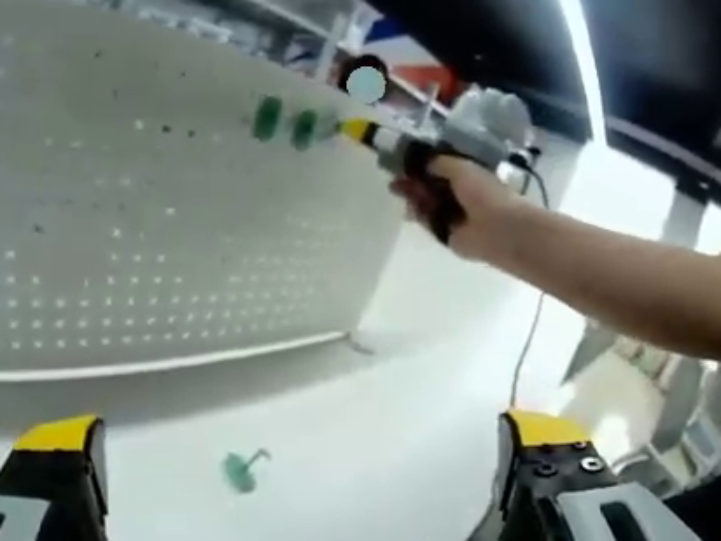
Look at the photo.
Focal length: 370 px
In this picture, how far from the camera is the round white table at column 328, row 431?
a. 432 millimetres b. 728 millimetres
a. 432 millimetres
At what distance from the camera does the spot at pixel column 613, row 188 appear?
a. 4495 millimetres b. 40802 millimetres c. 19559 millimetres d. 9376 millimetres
a. 4495 millimetres
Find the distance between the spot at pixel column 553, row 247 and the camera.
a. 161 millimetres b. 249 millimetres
b. 249 millimetres
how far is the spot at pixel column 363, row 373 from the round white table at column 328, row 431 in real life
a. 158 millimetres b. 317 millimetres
a. 158 millimetres
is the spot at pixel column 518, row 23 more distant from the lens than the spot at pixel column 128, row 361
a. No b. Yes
b. Yes
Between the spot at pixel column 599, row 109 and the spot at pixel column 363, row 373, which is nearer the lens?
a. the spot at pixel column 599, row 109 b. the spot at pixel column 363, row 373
b. the spot at pixel column 363, row 373
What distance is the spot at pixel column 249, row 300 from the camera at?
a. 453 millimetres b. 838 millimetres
a. 453 millimetres
